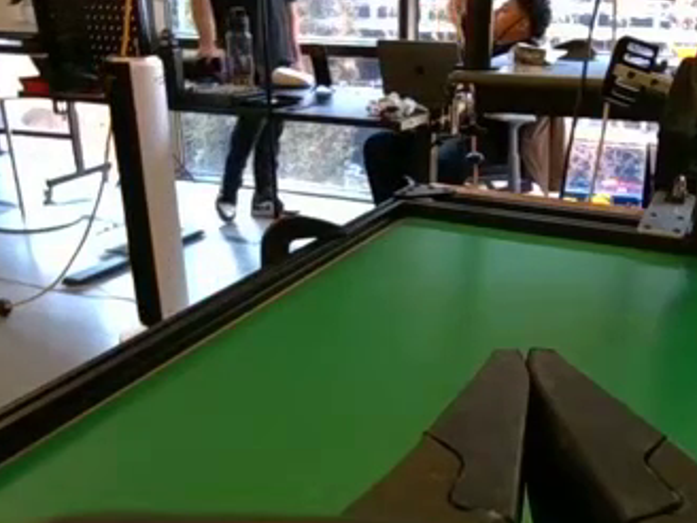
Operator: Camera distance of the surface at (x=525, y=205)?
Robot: 0.820 m.
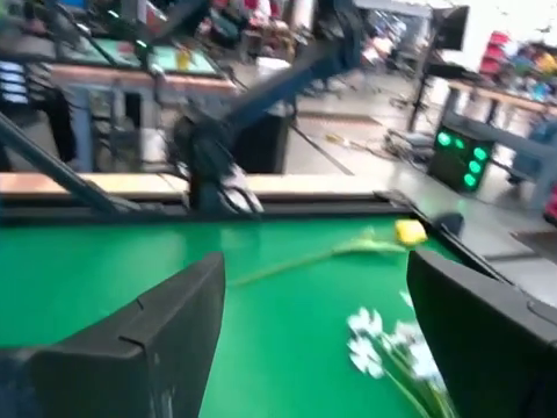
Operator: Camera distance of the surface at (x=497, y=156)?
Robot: 3.414 m.
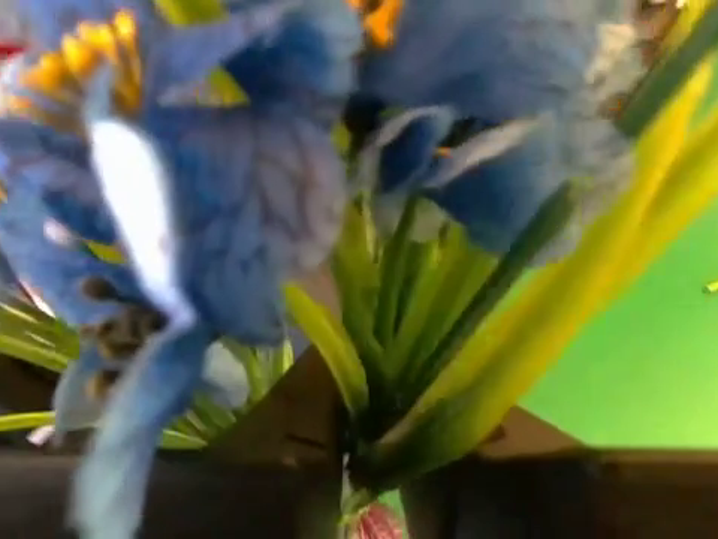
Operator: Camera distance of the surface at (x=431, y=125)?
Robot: 0.074 m.
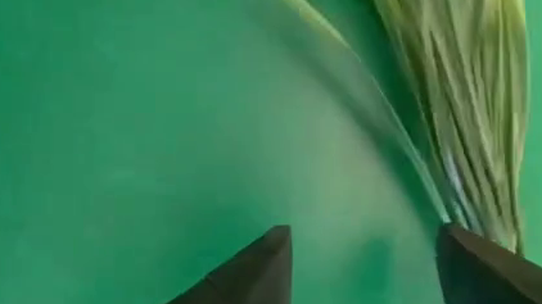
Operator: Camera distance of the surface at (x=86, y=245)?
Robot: 0.125 m.
